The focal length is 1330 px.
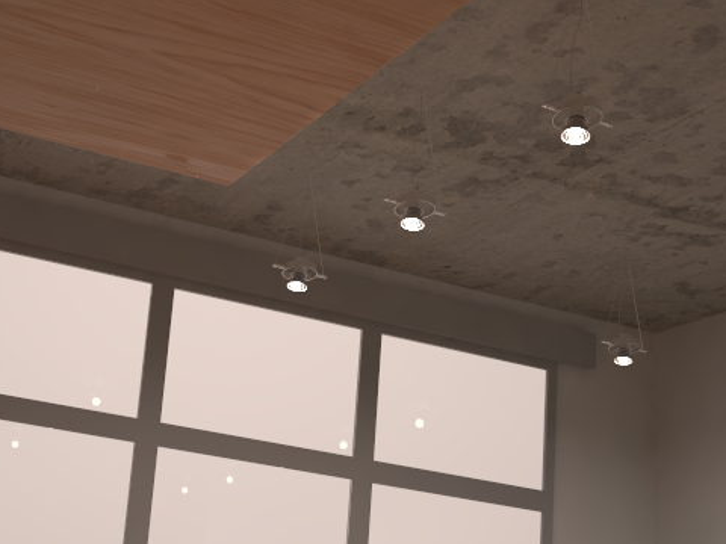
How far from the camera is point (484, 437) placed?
626cm

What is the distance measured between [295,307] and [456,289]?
0.87m

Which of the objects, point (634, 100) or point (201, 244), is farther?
point (201, 244)

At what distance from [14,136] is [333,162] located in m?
1.22

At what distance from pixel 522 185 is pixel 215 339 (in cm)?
146

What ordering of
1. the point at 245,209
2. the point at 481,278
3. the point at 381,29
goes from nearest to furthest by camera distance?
the point at 381,29 < the point at 245,209 < the point at 481,278

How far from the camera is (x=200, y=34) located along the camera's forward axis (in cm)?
259

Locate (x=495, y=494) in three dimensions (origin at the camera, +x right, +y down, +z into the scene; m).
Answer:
(0.61, 1.03, 6.19)

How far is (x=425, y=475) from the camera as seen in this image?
6037 millimetres

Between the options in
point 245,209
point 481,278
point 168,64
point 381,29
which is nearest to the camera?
point 381,29

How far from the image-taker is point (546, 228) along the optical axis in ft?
18.5

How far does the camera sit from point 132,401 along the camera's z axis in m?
5.43

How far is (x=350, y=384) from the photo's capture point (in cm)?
597

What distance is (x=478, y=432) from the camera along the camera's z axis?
6245 mm

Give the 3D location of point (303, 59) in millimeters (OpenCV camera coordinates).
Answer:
(-120, -417, 2670)

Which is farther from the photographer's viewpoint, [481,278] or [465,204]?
[481,278]

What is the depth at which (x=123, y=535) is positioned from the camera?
17.3 ft

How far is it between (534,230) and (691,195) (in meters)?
0.69

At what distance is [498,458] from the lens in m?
6.26

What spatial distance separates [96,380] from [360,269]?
140 centimetres

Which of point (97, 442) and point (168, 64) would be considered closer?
point (168, 64)

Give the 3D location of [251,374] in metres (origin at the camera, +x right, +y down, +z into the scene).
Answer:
(-0.48, 0.44, 5.74)

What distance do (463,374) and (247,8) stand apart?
13.0 ft
